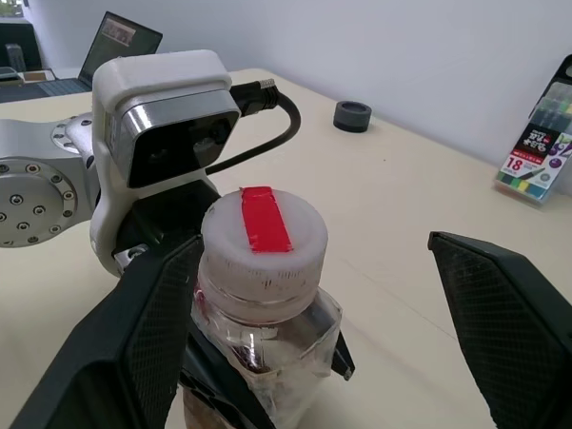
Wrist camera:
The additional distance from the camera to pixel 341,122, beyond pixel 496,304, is 580 millimeters.
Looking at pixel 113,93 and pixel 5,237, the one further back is pixel 5,237.
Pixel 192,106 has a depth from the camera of 123 millimeters.
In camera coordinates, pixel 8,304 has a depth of 285 millimeters.
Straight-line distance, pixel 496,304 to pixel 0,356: 307 millimeters.
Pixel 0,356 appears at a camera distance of 252 millimeters.
